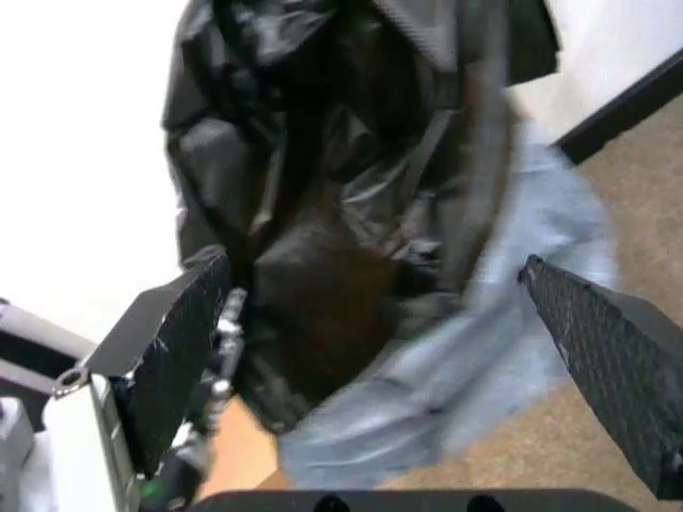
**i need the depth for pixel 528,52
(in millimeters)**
Pixel 528,52 sits about 355mm away.

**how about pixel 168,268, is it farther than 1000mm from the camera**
no

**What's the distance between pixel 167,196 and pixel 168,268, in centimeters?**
Roughly 13.5cm in a straight line.

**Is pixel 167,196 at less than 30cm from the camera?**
no

